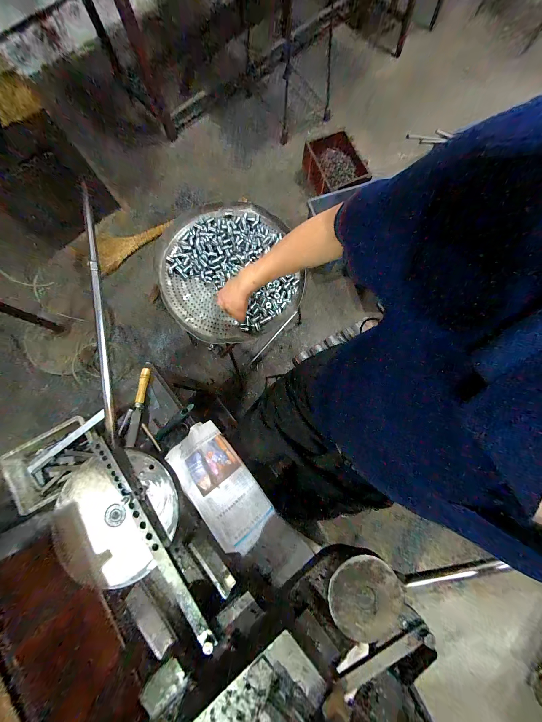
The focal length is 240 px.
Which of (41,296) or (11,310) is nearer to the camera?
(11,310)

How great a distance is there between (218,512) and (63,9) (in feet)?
9.248

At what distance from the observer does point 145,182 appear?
1551 millimetres

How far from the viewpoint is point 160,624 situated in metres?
0.372

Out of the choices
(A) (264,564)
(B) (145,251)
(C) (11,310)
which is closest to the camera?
(A) (264,564)

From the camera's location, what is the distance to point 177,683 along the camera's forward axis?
32.8cm

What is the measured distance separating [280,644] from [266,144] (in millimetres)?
1941

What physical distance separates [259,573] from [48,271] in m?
1.572

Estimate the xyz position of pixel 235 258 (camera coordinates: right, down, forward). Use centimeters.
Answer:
(-9.4, -27.2, 64.6)

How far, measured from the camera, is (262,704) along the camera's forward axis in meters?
0.283

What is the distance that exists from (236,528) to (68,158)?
177.9cm

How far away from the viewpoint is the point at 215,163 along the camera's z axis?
170.9cm

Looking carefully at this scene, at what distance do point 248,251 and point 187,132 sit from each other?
154.4cm

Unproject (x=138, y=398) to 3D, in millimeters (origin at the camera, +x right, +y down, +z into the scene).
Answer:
(-286, 81, 526)

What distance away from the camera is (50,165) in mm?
1163

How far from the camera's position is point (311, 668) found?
293 mm

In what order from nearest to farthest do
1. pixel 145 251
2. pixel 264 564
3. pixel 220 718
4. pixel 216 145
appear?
pixel 220 718
pixel 264 564
pixel 145 251
pixel 216 145

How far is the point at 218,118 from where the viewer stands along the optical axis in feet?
4.700

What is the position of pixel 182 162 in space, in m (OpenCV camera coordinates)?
(-0.623, -1.403, 1.723)

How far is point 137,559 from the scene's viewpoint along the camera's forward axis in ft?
1.170

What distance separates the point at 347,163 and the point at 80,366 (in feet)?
5.709

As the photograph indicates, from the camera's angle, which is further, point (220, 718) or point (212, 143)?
point (212, 143)

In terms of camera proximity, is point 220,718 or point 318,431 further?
point 318,431
